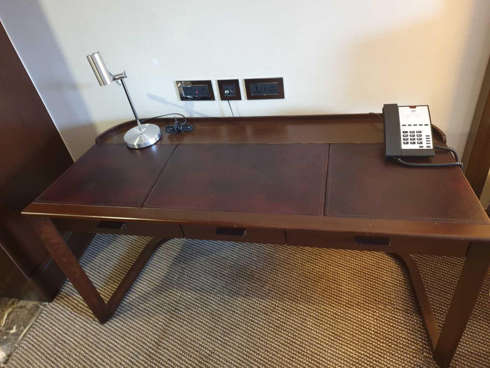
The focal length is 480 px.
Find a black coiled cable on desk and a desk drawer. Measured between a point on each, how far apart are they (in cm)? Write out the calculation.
Black coiled cable on desk: at (434, 164), depth ≈ 146.3 cm
Desk drawer: at (378, 244), depth ≈ 135.1 cm
Gap in the image plane ≈ 30.6 cm
Depth gap = 146.3 − 135.1 = 11.2 cm
Total distance = √(gap in the image plane² + depth gap²) = √(30.6² + 11.2²) = 32.6 cm
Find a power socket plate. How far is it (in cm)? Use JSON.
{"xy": [264, 88], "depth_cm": 178.5}
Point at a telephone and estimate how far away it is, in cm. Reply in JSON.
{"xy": [411, 135], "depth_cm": 151.9}
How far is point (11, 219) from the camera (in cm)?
184.1
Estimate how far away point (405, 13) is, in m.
1.54
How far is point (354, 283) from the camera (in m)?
1.90
